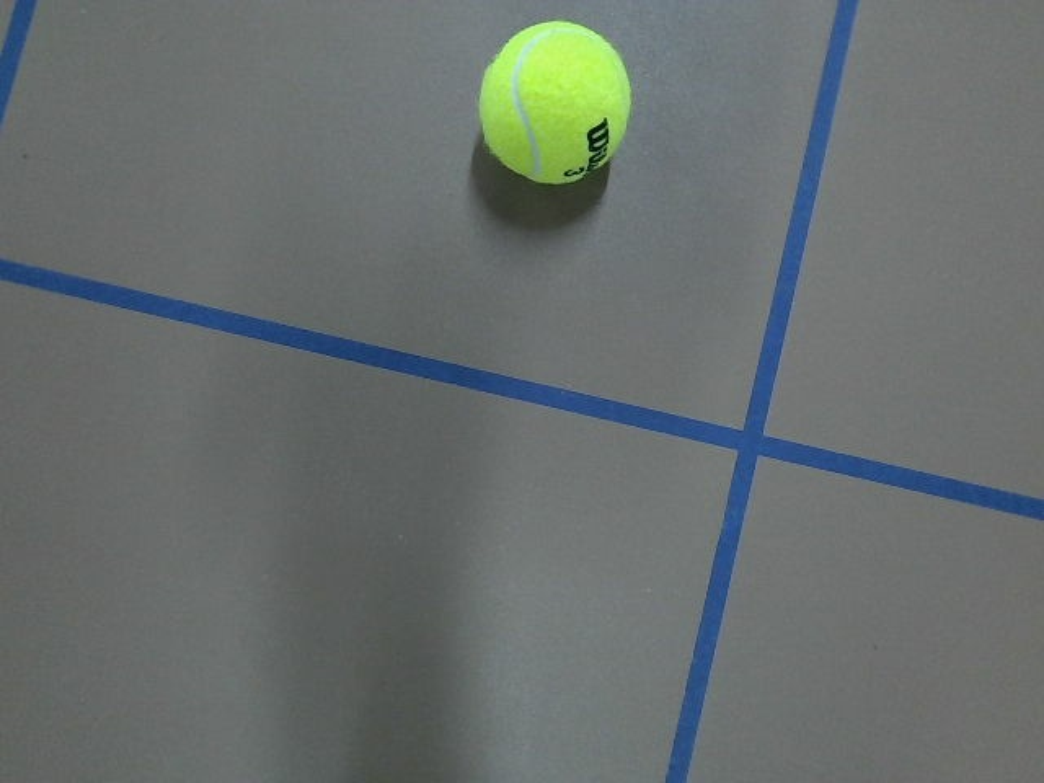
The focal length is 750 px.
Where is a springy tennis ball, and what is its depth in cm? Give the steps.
Location: (557, 100)
Edge pixels: (486, 68), (623, 136)
Span in pixels = √((623 − 486)² + (136 − 68)²) = 153 px
True span ≈ 6.7 cm
Depth = focal length × true span ÷ span in pixels = 750 × 6.7 ÷ 153 = 32.8 cm
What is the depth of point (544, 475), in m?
0.37
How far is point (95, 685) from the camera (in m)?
0.36
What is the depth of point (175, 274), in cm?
37.0
